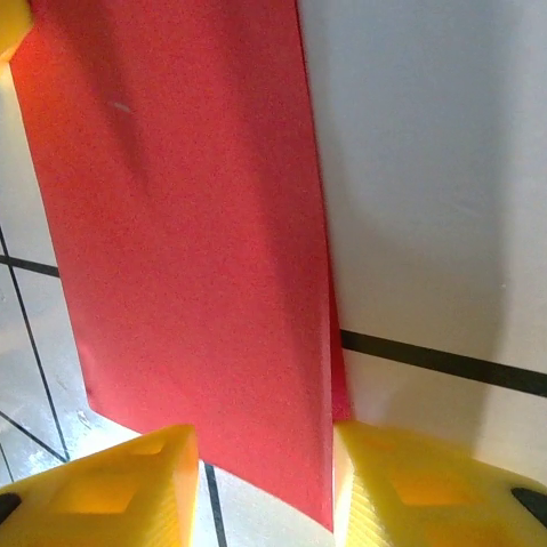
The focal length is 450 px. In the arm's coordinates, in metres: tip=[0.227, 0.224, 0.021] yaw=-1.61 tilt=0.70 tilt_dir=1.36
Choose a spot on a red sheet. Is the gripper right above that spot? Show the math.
Red sheet: at (167, 109)
Going straight down, the gripper lands at: (293, 416)
Offset right in the picture: about -0.031 m
Offset up in the picture: about 0.066 m
Picture right, in the arm's axes = (cos(yaw), sin(yaw)) = (cos(-1.61), sin(-1.61)) = (-0.039, -0.999)
Picture up, in the arm's axes = (-sin(yaw), cos(yaw)) = (0.999, -0.039)
Move = offset right * picture right + offset up * picture up = -0.031 * (-0.039, -0.999) + 0.066 * (0.999, -0.039) = (0.067, 0.028) m
Goal = tip + move = (0.227, 0.224) + (0.067, 0.028) = (0.294, 0.252) m
Distance to move = sqrt(0.067^2 + 0.028^2) = 0.073 m
Lined up (within 0.02 m)? 0.073 >= 0.02, so no
